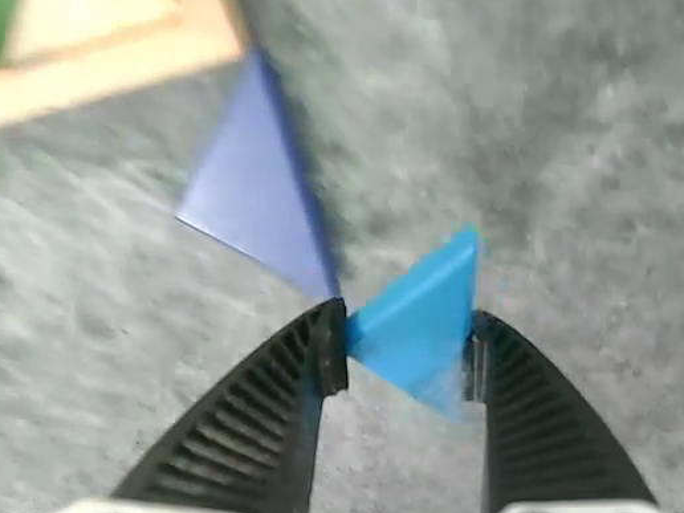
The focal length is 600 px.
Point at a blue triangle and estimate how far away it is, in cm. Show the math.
Position in the image: (251, 199)
Edges: (180, 209), (302, 171)
Size in the image = √((302 − 180)² + (209 − 171)²) = 128 px
Real size ≈ 3.3 cm
Depth = focal length × real size ÷ size in the image = 600 × 3.3 ÷ 128 = 15.5 cm
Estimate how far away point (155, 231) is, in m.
0.17
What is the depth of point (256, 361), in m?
0.11
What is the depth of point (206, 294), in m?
0.18
